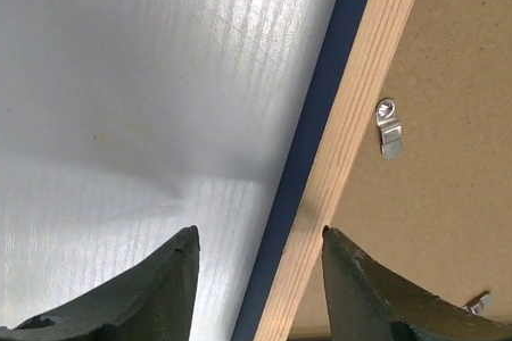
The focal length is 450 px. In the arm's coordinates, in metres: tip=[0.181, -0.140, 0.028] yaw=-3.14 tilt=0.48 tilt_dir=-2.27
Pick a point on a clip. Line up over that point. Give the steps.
Clip: at (390, 126)
Going straight down, the gripper lands at: (247, 204)
Error right in the image ~ 0.048 m
Error up in the image ~ 0.028 m
Image right, in the arm's axes = (cos(yaw), sin(yaw)) = (cos(-3.14), sin(-3.14)) = (-1.000, -0.002)
Image up, in the arm's axes = (-sin(yaw), cos(yaw)) = (0.002, -1.000)
Move = error right * image right + error up * image up = 0.048 * (-1.000, -0.002) + 0.028 * (0.002, -1.000) = (-0.048, -0.028) m
Target = tip + move = (0.181, -0.140) + (-0.048, -0.028) = (0.133, -0.168) m
Distance to move = sqrt((-0.048)**2 + (-0.028)**2) = 0.056 m
Lined up before the move (within 0.02 m)? 0.056 >= 0.02, so no
